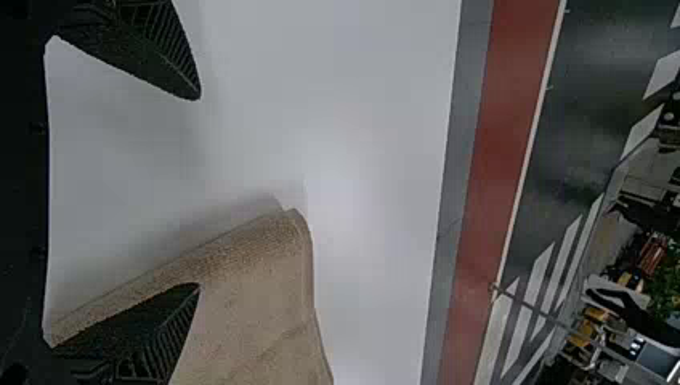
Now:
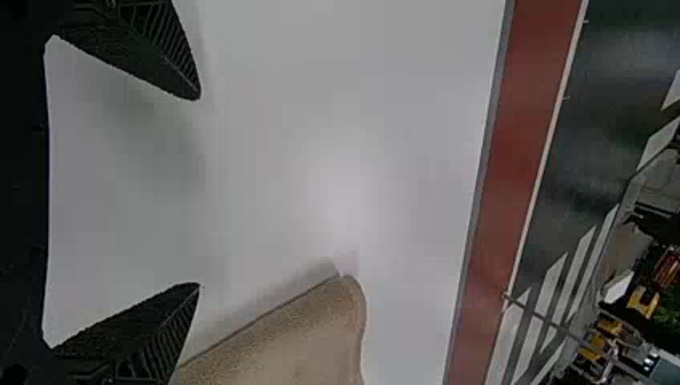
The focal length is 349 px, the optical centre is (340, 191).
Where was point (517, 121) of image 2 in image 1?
[501, 111]
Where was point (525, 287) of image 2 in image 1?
[513, 277]
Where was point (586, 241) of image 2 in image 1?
[572, 230]
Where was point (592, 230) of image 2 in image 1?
[578, 219]
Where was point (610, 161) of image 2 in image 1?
[594, 150]
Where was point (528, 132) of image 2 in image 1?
[512, 122]
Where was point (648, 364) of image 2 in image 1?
[635, 349]
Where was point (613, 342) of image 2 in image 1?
[600, 328]
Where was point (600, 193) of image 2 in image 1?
[586, 182]
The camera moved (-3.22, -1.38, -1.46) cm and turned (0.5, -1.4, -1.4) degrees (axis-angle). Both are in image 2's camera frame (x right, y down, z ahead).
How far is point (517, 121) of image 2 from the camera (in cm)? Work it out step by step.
Same point in image 1: (501, 111)
Lens distortion: small
Corrected for the turn = (501, 111) rotated by (-0.5, 1.4, 1.4) degrees = (513, 117)
Disparity in x = 513 - 517 = -4 px, too small to triangulate
Estimated depth ≈ 213.8 cm
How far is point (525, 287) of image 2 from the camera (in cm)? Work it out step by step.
Same point in image 1: (513, 277)
Lens distortion: small
Corrected for the turn = (513, 277) rotated by (-0.5, 1.4, 1.4) degrees = (522, 286)
Disparity in x = 522 - 525 = -3 px, too small to triangulate
Estimated depth ≈ 346.1 cm
